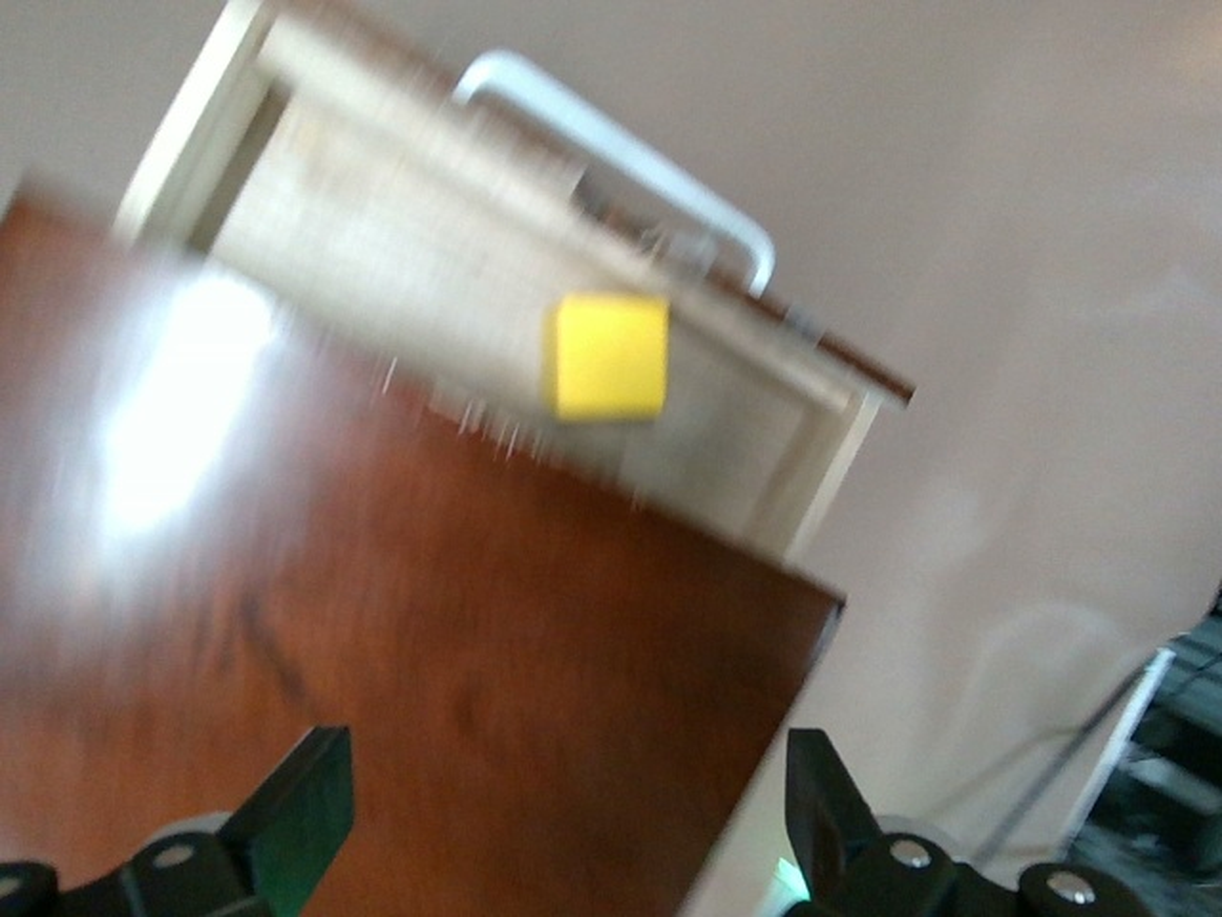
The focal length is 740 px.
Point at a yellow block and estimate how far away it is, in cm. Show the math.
Pixel: (604, 373)
Endpoints: (606, 295), (606, 419)
Apparent span = 419 - 295 = 124 px
Real span ≈ 6.2 cm
Distance = focal length · real span / apparent span = 740 · 6.2 / 124 = 37.0 cm
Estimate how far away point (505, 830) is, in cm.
30.6
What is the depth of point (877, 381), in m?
0.349
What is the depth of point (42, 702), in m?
0.254
